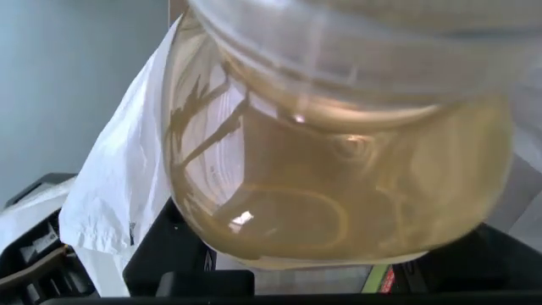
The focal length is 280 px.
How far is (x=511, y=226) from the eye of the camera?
0.20 meters

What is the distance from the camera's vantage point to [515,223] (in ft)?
0.67

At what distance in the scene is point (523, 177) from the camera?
0.668 ft
